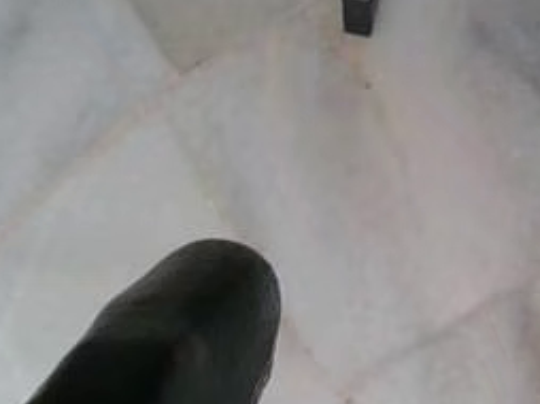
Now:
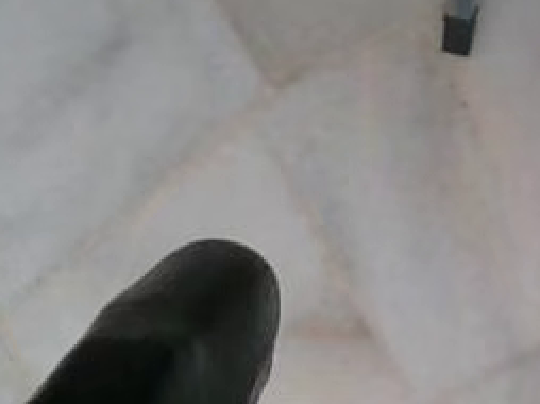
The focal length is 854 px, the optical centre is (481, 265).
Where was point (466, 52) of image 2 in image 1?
[368, 32]
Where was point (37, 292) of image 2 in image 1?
out of view
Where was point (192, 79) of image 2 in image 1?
[95, 65]
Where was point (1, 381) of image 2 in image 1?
out of view
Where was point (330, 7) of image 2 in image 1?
out of view
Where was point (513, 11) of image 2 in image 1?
out of view
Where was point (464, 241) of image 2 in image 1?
[372, 222]
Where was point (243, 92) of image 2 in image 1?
[146, 77]
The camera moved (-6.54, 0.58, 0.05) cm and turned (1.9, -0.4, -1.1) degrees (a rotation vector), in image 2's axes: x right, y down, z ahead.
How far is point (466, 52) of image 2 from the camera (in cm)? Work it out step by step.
In image 1: (368, 32)
Lens distortion: small
Without the rotation = (368, 32) rotated by (-1.9, 0.4, 1.1) degrees = (379, 60)
Parallax in x = 379 − 466 = -87 px
Pixels from centre = 379 − 481 = -102 px
Depth = (focal length × move right − pixels from centre × move ahead) ÷ parallax = (854 × (-6.54) − (-102) × 0.05) ÷ (-87) = (-5585.16 − (-5.1)) ÷ (-87) = -5580.06 ÷ (-87) = 64.1 cm
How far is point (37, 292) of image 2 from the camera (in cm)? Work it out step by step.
In image 1: out of view, so can't triangulate
Estimated depth ≈ 65.7 cm
